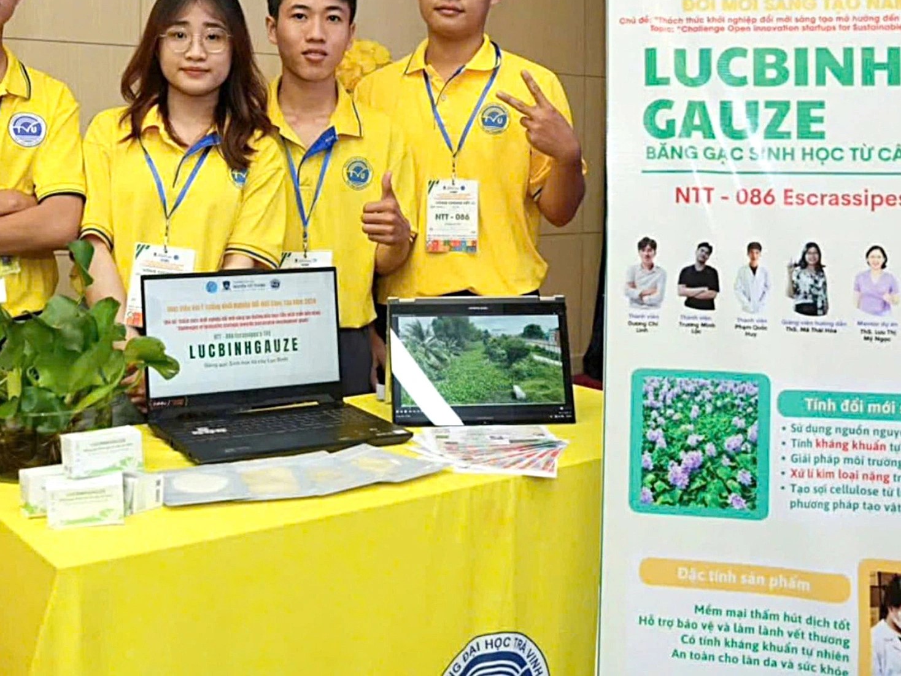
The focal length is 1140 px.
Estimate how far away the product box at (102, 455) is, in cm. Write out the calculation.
Endpoints: (60, 456), (142, 446)
True size ≈ 11.7 cm
Size in pixels = sqrt((142 - 60)^2 + (456 - 446)^2) = 83 px
Distance = focal length * true size / size in pixels = 1140 * 11.7 / 83 = 160.7 cm
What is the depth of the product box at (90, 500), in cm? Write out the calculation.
Endpoints: (45, 504), (124, 498)
True size ≈ 10.9 cm
Size in pixels = sqrt((124 - 45)^2 + (504 - 498)^2) = 79 px
Distance = focal length * true size / size in pixels = 1140 * 10.9 / 79 = 157.3 cm
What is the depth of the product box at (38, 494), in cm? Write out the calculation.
Endpoints: (41, 466), (41, 517)
True size ≈ 7.0 cm
Size in pixels = 517 - 466 = 51 px
Distance = focal length * true size / size in pixels = 1140 * 7.0 / 51 = 156.5 cm
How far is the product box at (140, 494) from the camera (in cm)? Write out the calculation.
Endpoints: (140, 472), (140, 513)
True size ≈ 5.8 cm
Size in pixels = 513 - 472 = 41 px
Distance = focal length * true size / size in pixels = 1140 * 5.8 / 41 = 161.3 cm
